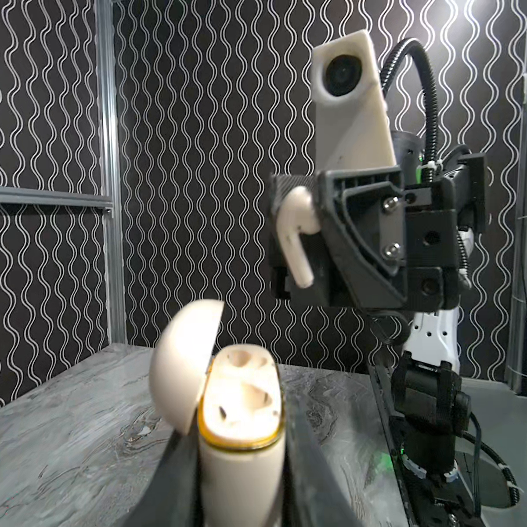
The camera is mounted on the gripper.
<question>If the cream earbud seen at column 295, row 232 is your reference, is the cream charging case seen at column 242, row 410 up or down in this image? Return JSON.</question>
<answer>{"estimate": "down"}</answer>
<question>Would the gripper fingertips overshoot the cream earbud seen at column 295, row 232 given a forward move of 0.04 m? Return JSON.</question>
<answer>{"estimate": true}</answer>
<question>The gripper should back off from the cream earbud seen at column 295, row 232; which way should it move sideways? Return JSON.</question>
<answer>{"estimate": "left"}</answer>
